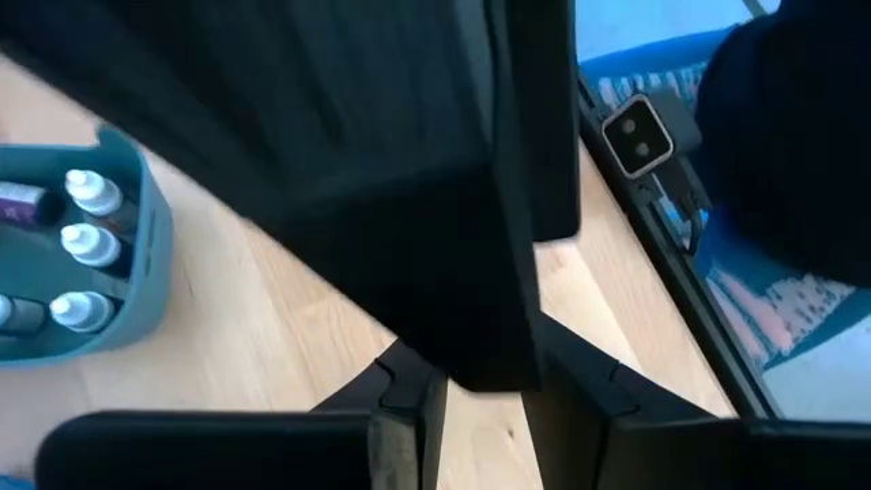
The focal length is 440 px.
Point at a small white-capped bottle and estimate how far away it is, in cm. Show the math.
Location: (83, 308)
Edges: (82, 291), (82, 332)
Span in the image = 332 - 291 = 41 px
Physical span ~ 1.8 cm
Distance from the camera = focal length * physical span / span in the image = 440 * 1.8 / 41 = 19.3 cm
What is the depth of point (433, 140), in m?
0.037
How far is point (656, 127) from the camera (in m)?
0.271
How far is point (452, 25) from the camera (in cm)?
3.2
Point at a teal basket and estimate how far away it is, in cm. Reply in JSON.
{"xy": [41, 272], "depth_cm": 22.3}
